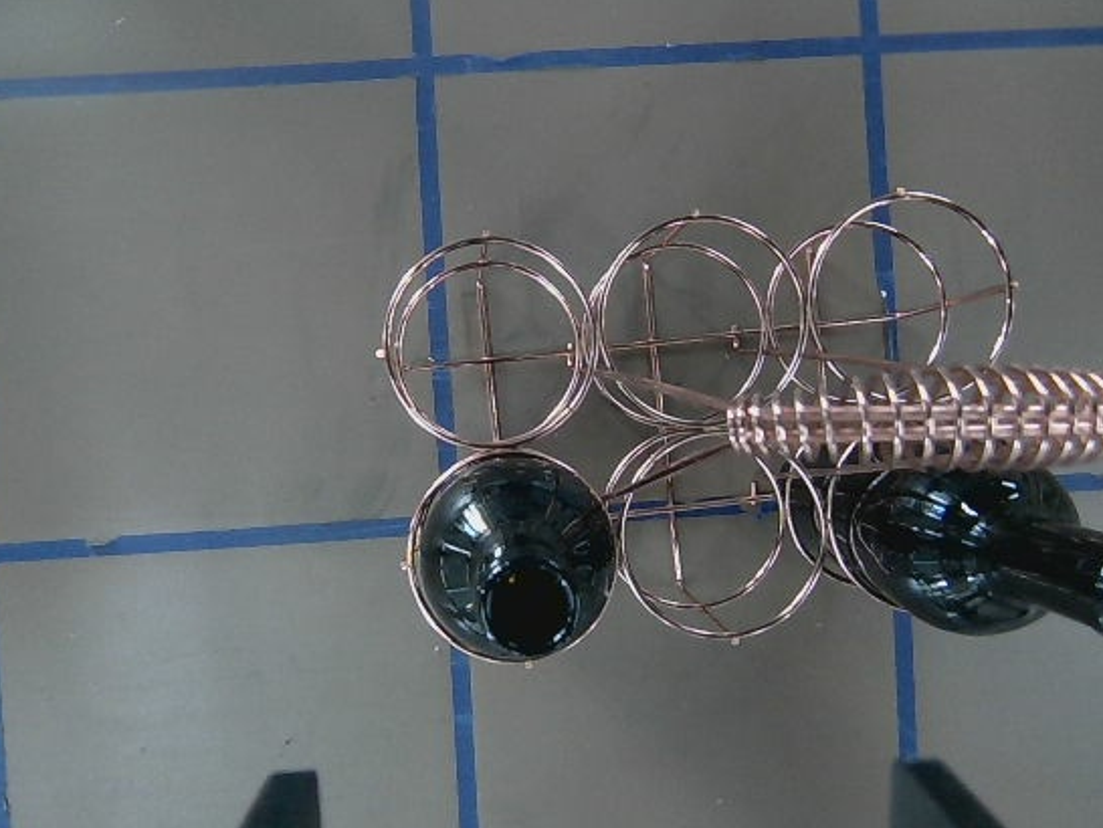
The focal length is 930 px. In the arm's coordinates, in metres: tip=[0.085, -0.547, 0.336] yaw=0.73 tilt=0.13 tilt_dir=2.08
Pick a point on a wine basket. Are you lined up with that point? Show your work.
Wine basket: pixel (930, 417)
Going straight down, the gripper lands at: (538, 571)
Error right in the image ≈ 0.062 m
Error up in the image ≈ 0.062 m
Image right, in the arm's axes = (cos(yaw), sin(yaw)) = (cos(0.73), sin(0.73)) = (0.745, 0.667)
Image up, in the arm's axes = (-sin(yaw), cos(yaw)) = (-0.667, 0.745)
Move = error right × image right + error up × image up = 0.062 × (0.745, 0.667) + 0.062 × (-0.667, 0.745) = (0.005, 0.088) m
Target = tip + move = (0.085, -0.547) + (0.005, 0.088) = (0.090, -0.459) m
Distance to move = √(0.005² + 0.088²) = 0.088 m
Lined up (within 0.02 m)? 0.088 ≥ 0.02, so no
